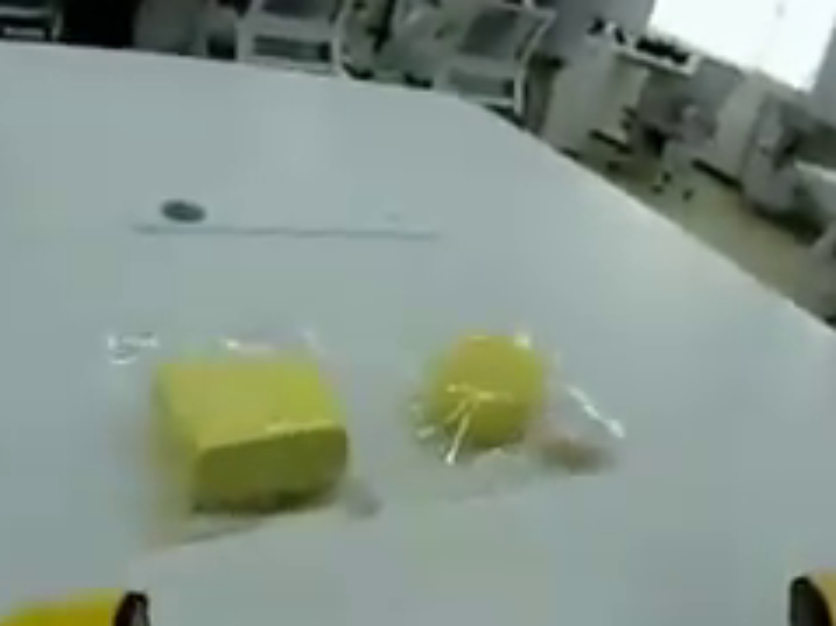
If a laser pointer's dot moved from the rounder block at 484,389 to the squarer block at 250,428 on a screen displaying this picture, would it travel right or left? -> left
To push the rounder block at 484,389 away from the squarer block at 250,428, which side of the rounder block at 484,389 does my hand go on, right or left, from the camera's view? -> left
